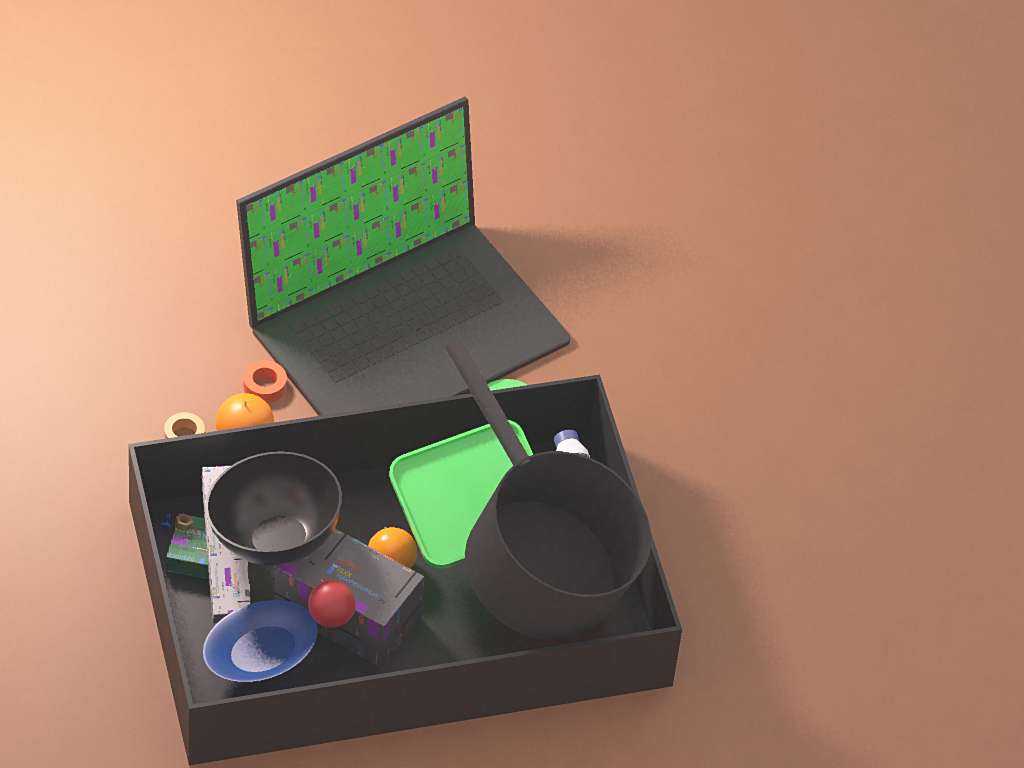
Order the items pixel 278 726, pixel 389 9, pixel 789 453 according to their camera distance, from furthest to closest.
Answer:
pixel 389 9 > pixel 789 453 > pixel 278 726

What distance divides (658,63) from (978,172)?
46.8 cm

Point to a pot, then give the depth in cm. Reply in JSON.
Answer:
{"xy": [551, 533], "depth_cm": 497.7}

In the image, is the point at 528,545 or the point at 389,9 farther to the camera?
the point at 389,9

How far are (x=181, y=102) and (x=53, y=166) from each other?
0.207 m

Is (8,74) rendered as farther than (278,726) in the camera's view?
Yes

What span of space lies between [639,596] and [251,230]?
68.0cm

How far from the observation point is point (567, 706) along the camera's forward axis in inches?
195.10

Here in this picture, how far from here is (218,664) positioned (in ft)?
16.041

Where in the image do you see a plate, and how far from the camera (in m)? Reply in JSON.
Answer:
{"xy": [260, 640], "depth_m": 4.922}

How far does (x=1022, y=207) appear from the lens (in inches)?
217.18

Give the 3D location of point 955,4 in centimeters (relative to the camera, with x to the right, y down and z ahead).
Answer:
(62.5, -53.5, 575.0)

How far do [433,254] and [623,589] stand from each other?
720 millimetres

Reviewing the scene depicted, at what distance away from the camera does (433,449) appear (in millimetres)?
5044

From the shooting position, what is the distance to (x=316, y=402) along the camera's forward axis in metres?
5.211

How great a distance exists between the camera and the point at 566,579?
4948 mm

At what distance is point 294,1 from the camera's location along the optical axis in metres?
5.670

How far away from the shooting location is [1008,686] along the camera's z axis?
16.460 feet

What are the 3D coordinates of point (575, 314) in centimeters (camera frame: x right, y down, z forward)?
(8.3, -9.1, 534.7)
